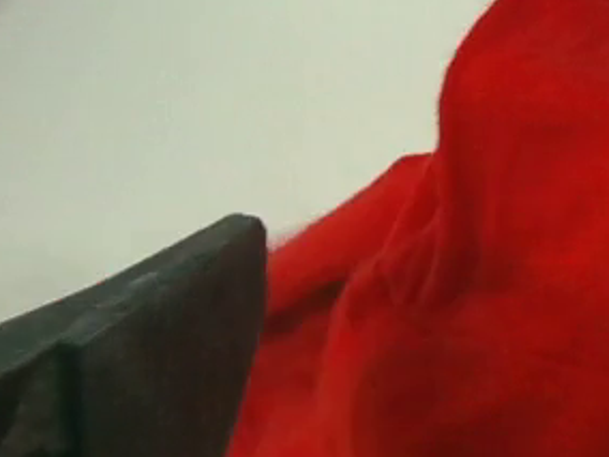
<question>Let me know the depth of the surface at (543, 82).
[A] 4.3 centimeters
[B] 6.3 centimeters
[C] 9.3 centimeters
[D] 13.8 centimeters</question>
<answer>D</answer>
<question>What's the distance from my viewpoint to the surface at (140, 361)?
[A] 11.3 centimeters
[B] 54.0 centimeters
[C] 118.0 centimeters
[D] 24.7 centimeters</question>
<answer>A</answer>
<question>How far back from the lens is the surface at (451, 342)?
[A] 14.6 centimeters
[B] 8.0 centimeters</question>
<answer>A</answer>
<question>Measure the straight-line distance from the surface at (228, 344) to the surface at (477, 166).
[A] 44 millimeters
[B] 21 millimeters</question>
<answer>A</answer>
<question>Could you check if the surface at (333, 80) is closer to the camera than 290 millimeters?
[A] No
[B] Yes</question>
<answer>A</answer>
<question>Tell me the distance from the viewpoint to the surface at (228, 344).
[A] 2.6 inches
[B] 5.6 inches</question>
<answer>B</answer>
